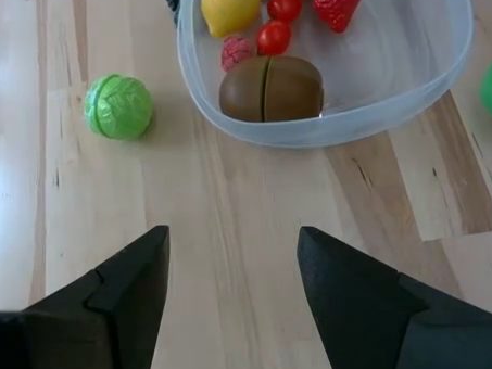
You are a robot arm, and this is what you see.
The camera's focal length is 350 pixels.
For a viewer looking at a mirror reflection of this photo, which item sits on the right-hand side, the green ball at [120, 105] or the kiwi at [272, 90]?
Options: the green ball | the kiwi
the green ball

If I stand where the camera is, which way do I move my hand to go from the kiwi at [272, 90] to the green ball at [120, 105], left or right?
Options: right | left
left

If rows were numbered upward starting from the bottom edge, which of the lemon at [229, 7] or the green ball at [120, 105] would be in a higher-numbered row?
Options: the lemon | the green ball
the lemon

